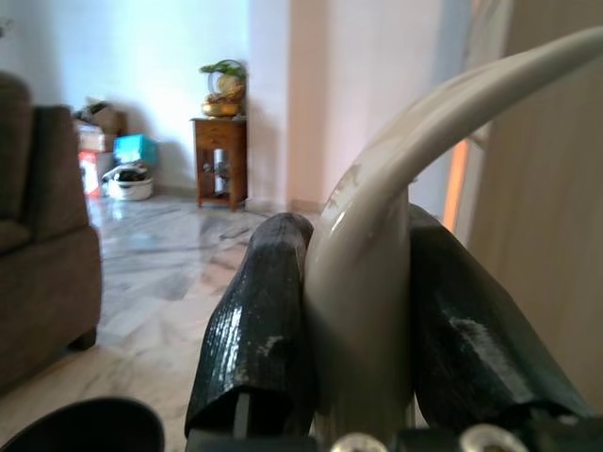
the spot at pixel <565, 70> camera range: 0.104 metres.
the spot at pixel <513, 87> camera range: 0.100 metres.
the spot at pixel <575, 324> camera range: 0.781 metres.
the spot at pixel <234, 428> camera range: 0.091 metres.
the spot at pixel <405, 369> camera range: 0.069 metres.
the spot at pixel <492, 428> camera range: 0.085 metres.
